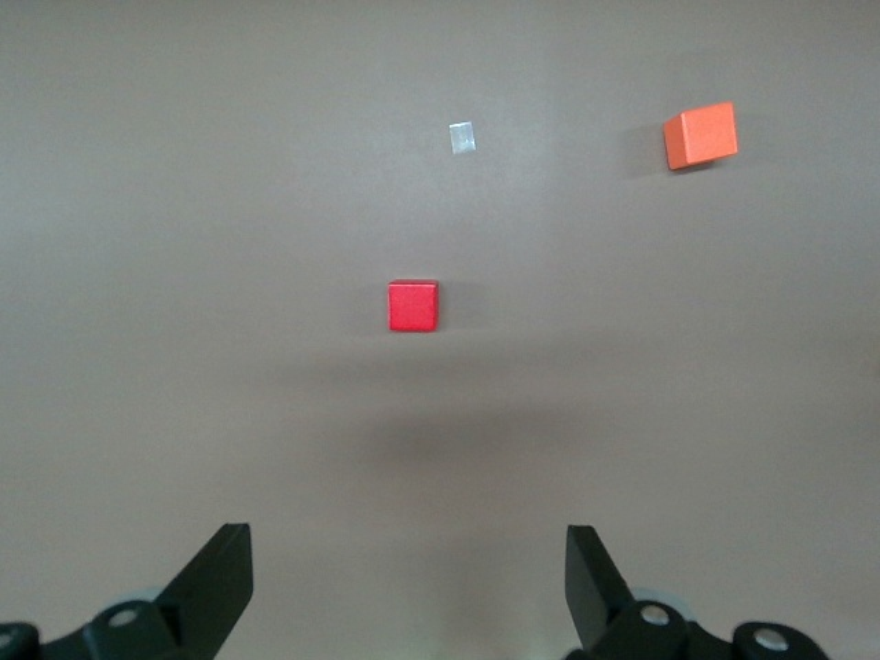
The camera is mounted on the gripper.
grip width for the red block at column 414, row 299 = 0.051 m
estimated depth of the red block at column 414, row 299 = 0.544 m
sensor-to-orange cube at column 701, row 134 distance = 0.512 m
